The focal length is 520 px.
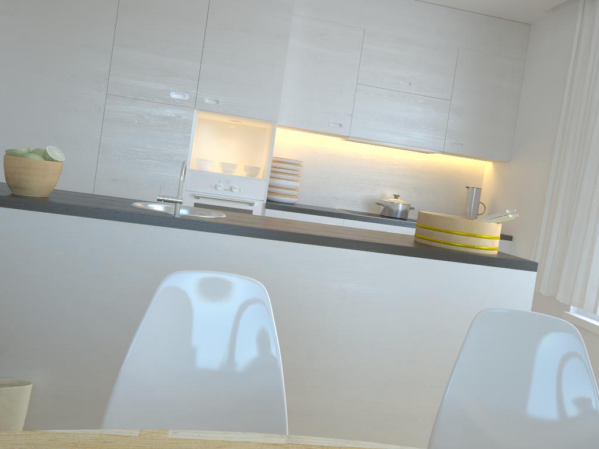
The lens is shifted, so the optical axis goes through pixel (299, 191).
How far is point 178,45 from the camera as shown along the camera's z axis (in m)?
3.64

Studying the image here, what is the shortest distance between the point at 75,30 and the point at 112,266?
2.28m

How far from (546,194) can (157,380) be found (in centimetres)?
326

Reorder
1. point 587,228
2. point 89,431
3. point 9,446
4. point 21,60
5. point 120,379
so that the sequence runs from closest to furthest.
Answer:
point 9,446 < point 89,431 < point 120,379 < point 587,228 < point 21,60

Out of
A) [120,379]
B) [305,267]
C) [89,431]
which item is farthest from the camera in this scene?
[305,267]

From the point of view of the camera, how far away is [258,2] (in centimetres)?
372

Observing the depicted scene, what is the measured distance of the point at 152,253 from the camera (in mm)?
1921

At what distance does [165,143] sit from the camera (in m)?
3.65

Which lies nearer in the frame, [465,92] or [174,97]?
[174,97]

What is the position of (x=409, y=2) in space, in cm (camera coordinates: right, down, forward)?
(87, -151, 411)

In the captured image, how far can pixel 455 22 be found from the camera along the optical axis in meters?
4.19

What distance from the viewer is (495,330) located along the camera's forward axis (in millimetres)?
1348

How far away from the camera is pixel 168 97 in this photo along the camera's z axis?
3639 mm

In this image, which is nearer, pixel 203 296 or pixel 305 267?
pixel 203 296

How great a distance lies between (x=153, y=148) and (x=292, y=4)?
1442mm

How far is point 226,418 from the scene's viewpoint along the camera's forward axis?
122 centimetres

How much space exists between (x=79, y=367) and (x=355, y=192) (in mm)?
2993

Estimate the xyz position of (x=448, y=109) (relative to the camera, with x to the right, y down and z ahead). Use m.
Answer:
(1.21, -0.67, 4.21)

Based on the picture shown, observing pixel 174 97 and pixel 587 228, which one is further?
pixel 174 97

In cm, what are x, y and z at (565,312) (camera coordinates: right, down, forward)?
(174, 79, 337)

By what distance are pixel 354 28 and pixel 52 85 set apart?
224 centimetres

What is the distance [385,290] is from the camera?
2.08 metres

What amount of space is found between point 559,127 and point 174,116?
2.71 m
